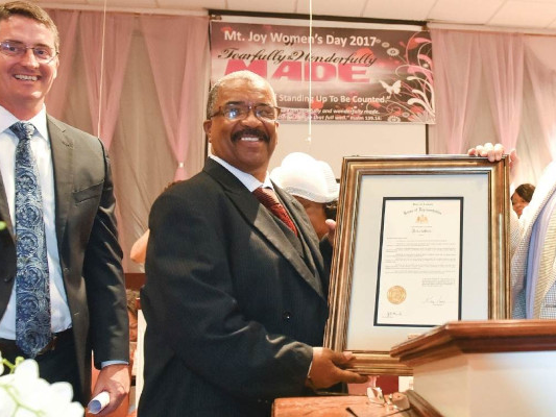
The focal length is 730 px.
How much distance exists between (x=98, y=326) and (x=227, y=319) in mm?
593

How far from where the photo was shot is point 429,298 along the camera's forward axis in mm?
1812

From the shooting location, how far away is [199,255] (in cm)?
192

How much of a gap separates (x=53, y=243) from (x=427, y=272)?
1.08 meters

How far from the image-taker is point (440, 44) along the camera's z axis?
770cm

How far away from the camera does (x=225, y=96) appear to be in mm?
2317

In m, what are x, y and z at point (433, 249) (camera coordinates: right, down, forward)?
(0.40, 0.11, 1.88)

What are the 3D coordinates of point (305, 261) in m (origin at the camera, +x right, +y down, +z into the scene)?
(0.08, 0.15, 2.12)

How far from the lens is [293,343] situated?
6.06ft

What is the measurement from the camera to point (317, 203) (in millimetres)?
3279

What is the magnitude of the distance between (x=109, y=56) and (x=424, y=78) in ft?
10.6

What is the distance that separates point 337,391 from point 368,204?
1.84 ft

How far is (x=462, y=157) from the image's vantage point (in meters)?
2.02

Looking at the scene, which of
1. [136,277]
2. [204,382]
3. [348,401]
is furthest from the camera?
[136,277]

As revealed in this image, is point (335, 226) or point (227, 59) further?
point (227, 59)

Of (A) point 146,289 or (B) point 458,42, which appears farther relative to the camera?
(B) point 458,42

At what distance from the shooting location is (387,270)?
6.15 ft

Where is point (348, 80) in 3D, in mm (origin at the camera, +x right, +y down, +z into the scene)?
(735, -1323, 7554)

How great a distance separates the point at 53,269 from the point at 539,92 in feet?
22.3

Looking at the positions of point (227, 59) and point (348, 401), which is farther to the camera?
point (227, 59)

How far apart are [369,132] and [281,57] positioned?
1.19 meters

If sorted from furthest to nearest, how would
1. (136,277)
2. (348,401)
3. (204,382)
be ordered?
(136,277)
(204,382)
(348,401)

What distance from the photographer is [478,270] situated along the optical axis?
182cm
